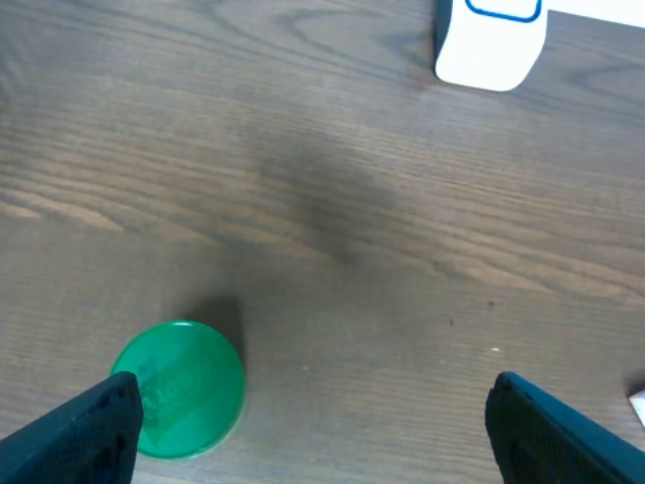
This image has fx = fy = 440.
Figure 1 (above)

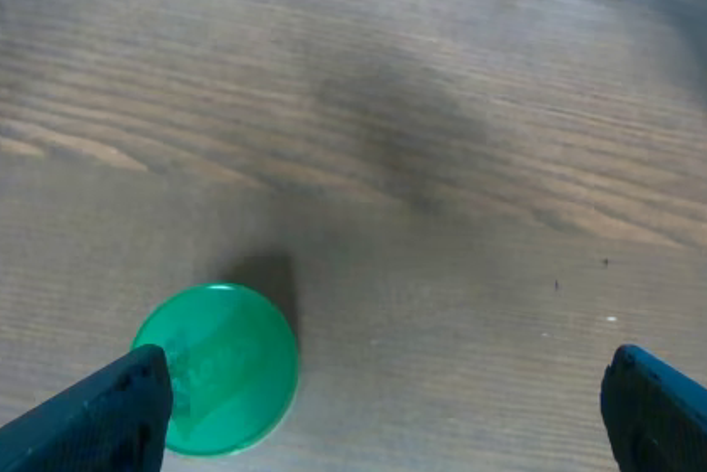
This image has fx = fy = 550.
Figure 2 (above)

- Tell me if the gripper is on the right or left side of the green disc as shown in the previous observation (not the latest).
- Right
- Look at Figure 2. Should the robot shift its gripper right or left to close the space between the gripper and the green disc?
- Left
